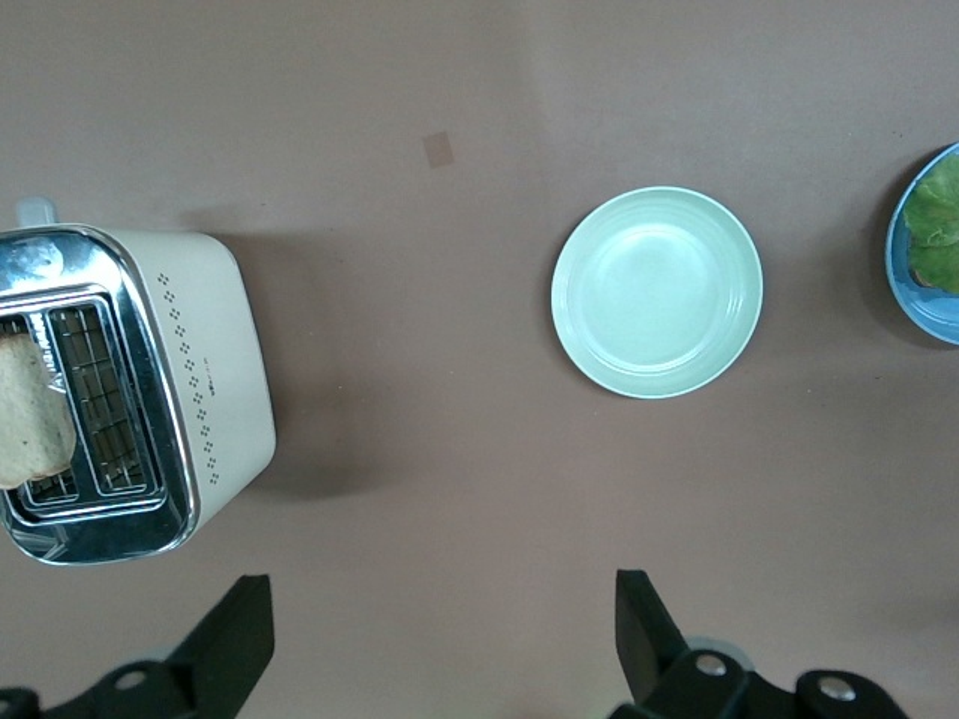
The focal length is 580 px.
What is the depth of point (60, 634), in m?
0.661
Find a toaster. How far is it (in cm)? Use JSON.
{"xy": [197, 376], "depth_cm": 45.1}
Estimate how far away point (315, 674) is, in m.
0.665
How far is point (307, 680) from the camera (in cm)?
66.7
